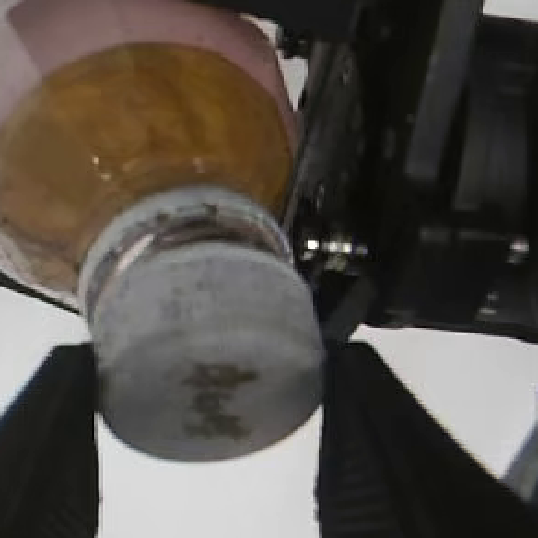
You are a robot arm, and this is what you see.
[request] Which side of the bottle at pixel (x=115, y=133), right or left, should a spoon go if it must sit between the bottle at pixel (x=115, y=133) and the white-grey cap at pixel (x=196, y=303) in the picture?
[reply] right
[request] Looking at a see-through print of this image from the printed side, is the white-grey cap at pixel (x=196, y=303) to the right or left of the bottle at pixel (x=115, y=133)?
[reply] right
[request] Does the white-grey cap at pixel (x=196, y=303) need a bigger clear spot on the shelf than the bottle at pixel (x=115, y=133) before the robot sets it down?
[reply] no
[request] If a gripper can open just wide enough to grasp the bottle at pixel (x=115, y=133), can it open wide enough to grasp the white-grey cap at pixel (x=196, y=303)?
[reply] yes
